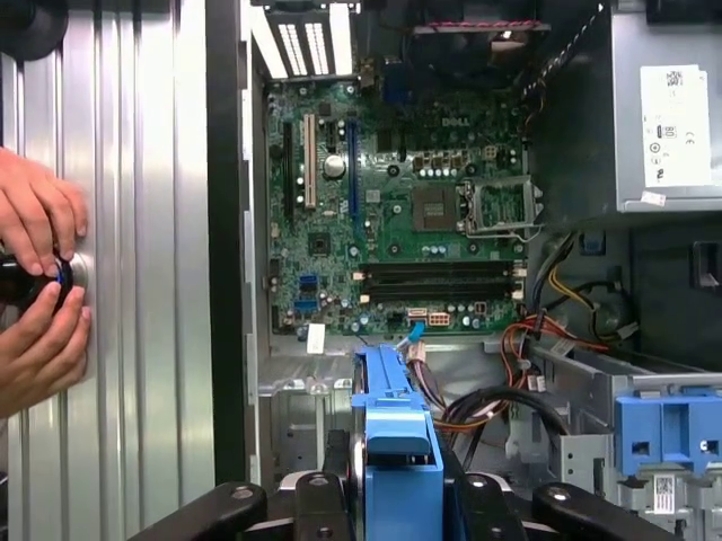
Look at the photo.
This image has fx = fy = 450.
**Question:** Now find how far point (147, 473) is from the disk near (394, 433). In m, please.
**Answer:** roughly 0.424 m

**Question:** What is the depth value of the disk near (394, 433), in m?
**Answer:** I'd say 0.122 m.

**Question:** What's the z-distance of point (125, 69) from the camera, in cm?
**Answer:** Roughly 44.6 cm.

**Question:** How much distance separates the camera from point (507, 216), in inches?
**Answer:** 16.7 in from the camera.

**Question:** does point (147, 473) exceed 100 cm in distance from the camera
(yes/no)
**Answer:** No.

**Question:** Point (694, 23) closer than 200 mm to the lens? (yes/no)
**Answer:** No.

